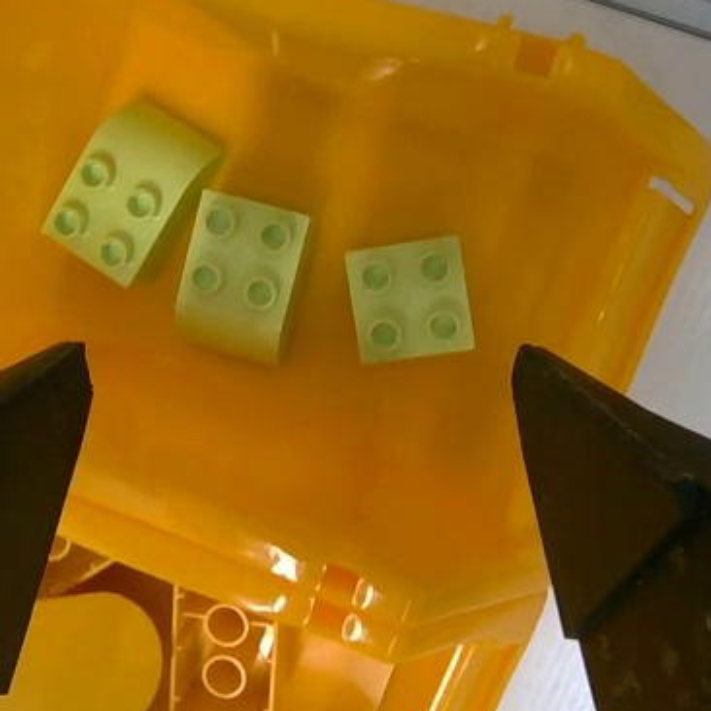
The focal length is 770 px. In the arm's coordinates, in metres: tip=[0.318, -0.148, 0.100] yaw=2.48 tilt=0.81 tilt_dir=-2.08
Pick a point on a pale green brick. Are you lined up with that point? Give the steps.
Pale green brick: at (247, 245)
Going straight down, the gripper lands at: (346, 321)
Gap right in the picture ≈ -0.027 m
Gap up in the picture ≈ 0.021 m
Picture right, in the arm's axes = (cos(yaw), sin(yaw)) = (cos(2.48), sin(2.48)) = (-0.789, 0.614)
Picture up, in the arm's axes = (-sin(yaw), cos(yaw)) = (-0.614, -0.789)
Move = gap right × picture right + gap up × picture up = -0.027 × (-0.789, 0.614) + 0.021 × (-0.614, -0.789) = (0.008, -0.033) m
Goal = tip + move = (0.318, -0.148) + (0.008, -0.033) = (0.326, -0.181) m
Length of the move = √(0.008² + (-0.033)²) = 0.034 m
Lined up (within 0.02 m)? 0.034 ≥ 0.02, so no
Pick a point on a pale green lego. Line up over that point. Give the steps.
Pale green lego: at (136, 181)
Going straight down, the gripper lands at: (346, 321)
Gap right in the picture ≈ -0.059 m
Gap up in the picture ≈ 0.039 m
Picture right, in the arm's axes = (cos(yaw), sin(yaw)) = (cos(2.48), sin(2.48)) = (-0.789, 0.614)
Picture up, in the arm's axes = (-sin(yaw), cos(yaw)) = (-0.614, -0.789)
Move = gap right × picture right + gap up × picture up = -0.059 × (-0.789, 0.614) + 0.039 × (-0.614, -0.789) = (0.023, -0.067) m
Goal = tip + move = (0.318, -0.148) + (0.023, -0.067) = (0.341, -0.215) m
Length of the move = √(0.023² + (-0.067)²) = 0.071 m
Lined up before the move (within 0.02 m)? 0.071 ≥ 0.02, so no
